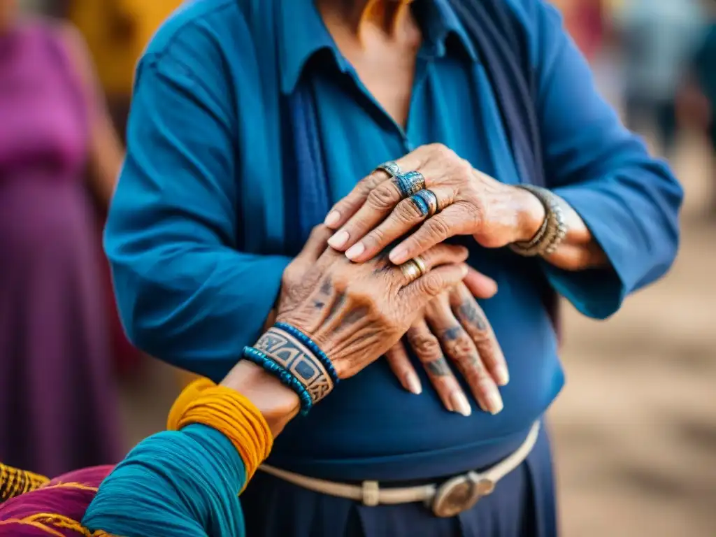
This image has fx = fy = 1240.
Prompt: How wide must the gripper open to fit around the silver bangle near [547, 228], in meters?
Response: 0.062

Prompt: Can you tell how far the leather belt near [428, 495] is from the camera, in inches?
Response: 47.1

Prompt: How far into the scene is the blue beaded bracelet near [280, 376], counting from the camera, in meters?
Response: 1.074

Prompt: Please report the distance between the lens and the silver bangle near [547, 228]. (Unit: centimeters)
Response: 118.8

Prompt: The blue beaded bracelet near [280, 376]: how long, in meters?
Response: 0.078

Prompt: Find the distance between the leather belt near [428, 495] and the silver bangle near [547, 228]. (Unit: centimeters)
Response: 28.2

